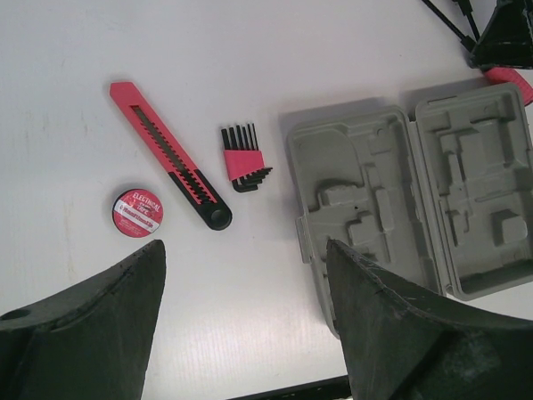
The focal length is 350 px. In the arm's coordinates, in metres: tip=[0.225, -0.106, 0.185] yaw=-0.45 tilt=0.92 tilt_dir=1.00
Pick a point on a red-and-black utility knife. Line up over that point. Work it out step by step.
Red-and-black utility knife: pixel (169, 156)
Going straight down, the gripper lands at: (217, 233)
Gap right in the picture ~ -0.043 m
Gap up in the picture ~ 0.068 m
Picture right, in the arm's axes = (cos(yaw), sin(yaw)) = (cos(-0.45), sin(-0.45)) = (0.900, -0.435)
Picture up, in the arm's axes = (-sin(yaw), cos(yaw)) = (0.435, 0.900)
Move = gap right * picture right + gap up * picture up = -0.043 * (0.900, -0.435) + 0.068 * (0.435, 0.900) = (-0.009, 0.080) m
New position = tip + move = (0.225, -0.106) + (-0.009, 0.080) = (0.216, -0.026) m
Length of the move = sqrt((-0.009)**2 + 0.080**2) = 0.081 m
Lined up to begin with (within 0.02 m)? 0.081 >= 0.02, so no
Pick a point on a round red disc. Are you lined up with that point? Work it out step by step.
Round red disc: pixel (137, 212)
Going straight down, the gripper lands at: (217, 233)
Gap right in the picture ~ -0.070 m
Gap up in the picture ~ 0.020 m
Picture right, in the arm's axes = (cos(yaw), sin(yaw)) = (cos(-0.45), sin(-0.45)) = (0.900, -0.435)
Picture up, in the arm's axes = (-sin(yaw), cos(yaw)) = (0.435, 0.900)
Move = gap right * picture right + gap up * picture up = -0.070 * (0.900, -0.435) + 0.020 * (0.435, 0.900) = (-0.054, 0.048) m
New position = tip + move = (0.225, -0.106) + (-0.054, 0.048) = (0.171, -0.058) m
Length of the move = sqrt((-0.054)**2 + 0.048**2) = 0.072 m
Lined up (within 0.02 m)? 0.072 >= 0.02, so no
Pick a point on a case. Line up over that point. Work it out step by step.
Case: pixel (417, 196)
Going straight down, the gripper lands at: (217, 233)
Gap right in the picture ~ 0.191 m
Gap up in the picture ~ 0.032 m
Picture right, in the arm's axes = (cos(yaw), sin(yaw)) = (cos(-0.45), sin(-0.45)) = (0.900, -0.435)
Picture up, in the arm's axes = (-sin(yaw), cos(yaw)) = (0.435, 0.900)
Move = gap right * picture right + gap up * picture up = 0.191 * (0.900, -0.435) + 0.032 * (0.435, 0.900) = (0.186, -0.054) m
New position = tip + move = (0.225, -0.106) + (0.186, -0.054) = (0.411, -0.160) m
Length of the move = sqrt(0.186**2 + (-0.054)**2) = 0.194 m
Lined up to begin with (within 0.02 m)? 0.194 >= 0.02, so no
